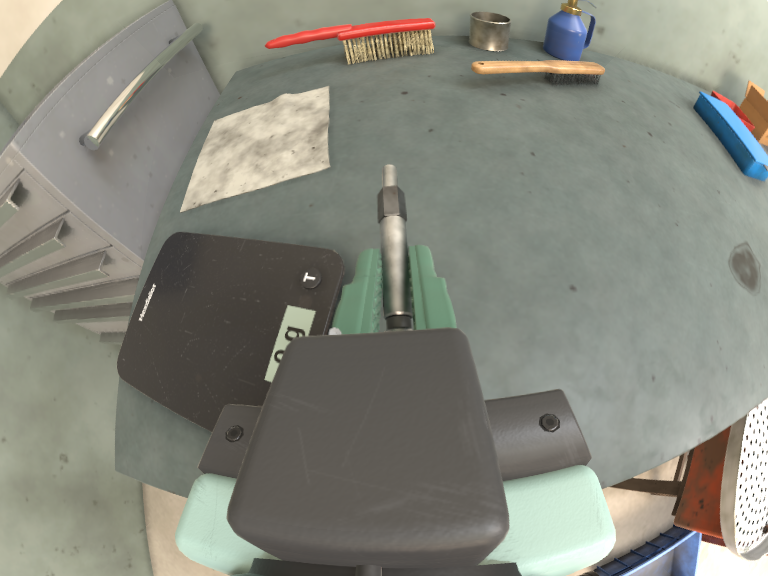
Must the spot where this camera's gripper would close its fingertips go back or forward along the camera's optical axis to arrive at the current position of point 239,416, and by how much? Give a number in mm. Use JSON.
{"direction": "back", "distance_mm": 105}

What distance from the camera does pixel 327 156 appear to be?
320mm

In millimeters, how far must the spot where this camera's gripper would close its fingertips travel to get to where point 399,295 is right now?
26

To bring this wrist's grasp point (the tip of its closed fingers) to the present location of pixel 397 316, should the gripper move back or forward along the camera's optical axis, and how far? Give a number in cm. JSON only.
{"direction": "back", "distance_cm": 2.1}

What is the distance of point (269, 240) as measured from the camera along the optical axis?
0.284 meters

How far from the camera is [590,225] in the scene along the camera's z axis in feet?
0.834

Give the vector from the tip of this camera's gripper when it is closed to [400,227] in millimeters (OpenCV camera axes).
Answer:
(3, -18, 0)

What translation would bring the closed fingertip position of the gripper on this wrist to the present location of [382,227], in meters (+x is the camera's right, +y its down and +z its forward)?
(-0.007, -0.019, 0.002)

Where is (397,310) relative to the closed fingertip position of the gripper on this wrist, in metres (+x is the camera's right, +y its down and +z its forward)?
(0.000, 0.025, -0.021)

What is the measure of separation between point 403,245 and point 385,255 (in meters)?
0.011

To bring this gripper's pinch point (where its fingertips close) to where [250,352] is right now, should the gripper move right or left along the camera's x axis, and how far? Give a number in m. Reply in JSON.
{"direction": "left", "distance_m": 0.109}

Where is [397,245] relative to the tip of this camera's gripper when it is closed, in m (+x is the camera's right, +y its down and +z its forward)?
(0.001, -0.008, -0.006)

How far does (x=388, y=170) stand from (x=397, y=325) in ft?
0.335

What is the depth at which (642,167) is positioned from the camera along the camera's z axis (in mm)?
281

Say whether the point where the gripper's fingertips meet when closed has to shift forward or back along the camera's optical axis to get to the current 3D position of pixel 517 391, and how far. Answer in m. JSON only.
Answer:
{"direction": "forward", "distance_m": 0.037}

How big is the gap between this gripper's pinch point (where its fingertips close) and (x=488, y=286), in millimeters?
108

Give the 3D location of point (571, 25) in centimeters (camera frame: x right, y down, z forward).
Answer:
(32.9, -46.1, 33.4)

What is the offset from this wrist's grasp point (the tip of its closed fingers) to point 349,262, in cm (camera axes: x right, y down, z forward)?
(-3.6, -0.7, 9.5)

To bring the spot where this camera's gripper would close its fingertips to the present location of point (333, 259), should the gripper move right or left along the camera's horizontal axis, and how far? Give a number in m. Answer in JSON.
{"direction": "left", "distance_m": 0.046}
